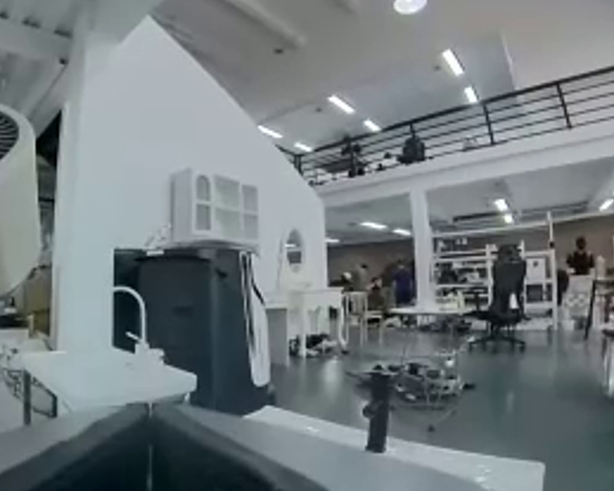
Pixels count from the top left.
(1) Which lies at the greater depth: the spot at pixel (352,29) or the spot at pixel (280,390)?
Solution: the spot at pixel (352,29)
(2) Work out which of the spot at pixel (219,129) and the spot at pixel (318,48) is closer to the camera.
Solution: the spot at pixel (219,129)
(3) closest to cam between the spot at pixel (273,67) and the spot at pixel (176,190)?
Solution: the spot at pixel (176,190)
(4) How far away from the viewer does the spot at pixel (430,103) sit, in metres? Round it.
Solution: 9.4 meters
